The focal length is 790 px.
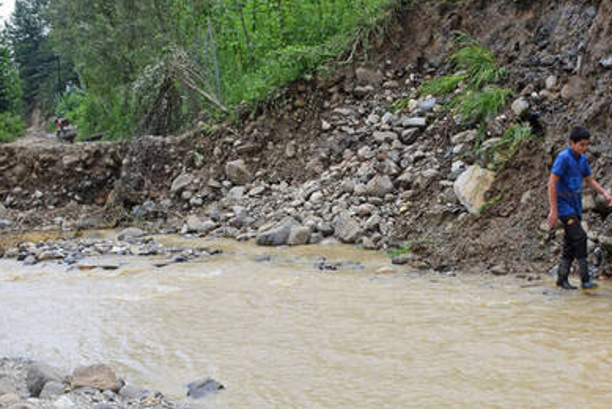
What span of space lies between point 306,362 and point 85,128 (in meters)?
19.5

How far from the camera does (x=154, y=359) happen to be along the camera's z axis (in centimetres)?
683

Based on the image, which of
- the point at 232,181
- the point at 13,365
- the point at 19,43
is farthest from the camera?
the point at 19,43

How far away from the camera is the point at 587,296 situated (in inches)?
302

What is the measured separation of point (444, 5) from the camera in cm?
1357

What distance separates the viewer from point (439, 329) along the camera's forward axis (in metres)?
7.01

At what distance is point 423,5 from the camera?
13.9 meters

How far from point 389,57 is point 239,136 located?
3195mm

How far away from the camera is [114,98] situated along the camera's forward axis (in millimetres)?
22190

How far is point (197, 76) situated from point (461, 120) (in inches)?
288

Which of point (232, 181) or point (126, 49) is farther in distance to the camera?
point (126, 49)

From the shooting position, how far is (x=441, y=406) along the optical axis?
5177 millimetres

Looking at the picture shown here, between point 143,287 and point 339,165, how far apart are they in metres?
4.49

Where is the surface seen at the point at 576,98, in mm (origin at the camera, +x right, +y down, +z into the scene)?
(3489, -1379, 9994)

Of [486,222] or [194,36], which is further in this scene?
[194,36]

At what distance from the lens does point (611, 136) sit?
355 inches

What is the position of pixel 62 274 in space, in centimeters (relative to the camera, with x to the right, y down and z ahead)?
(-313, 94, 1083)

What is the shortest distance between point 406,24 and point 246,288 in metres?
6.74

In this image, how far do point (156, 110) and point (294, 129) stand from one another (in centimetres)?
445

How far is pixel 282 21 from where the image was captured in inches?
639

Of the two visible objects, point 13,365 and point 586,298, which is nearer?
point 13,365

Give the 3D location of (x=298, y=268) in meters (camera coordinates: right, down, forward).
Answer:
(-0.09, 0.83, 10.32)

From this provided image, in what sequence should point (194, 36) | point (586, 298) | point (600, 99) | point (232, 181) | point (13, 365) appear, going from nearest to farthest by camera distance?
point (13, 365) → point (586, 298) → point (600, 99) → point (232, 181) → point (194, 36)
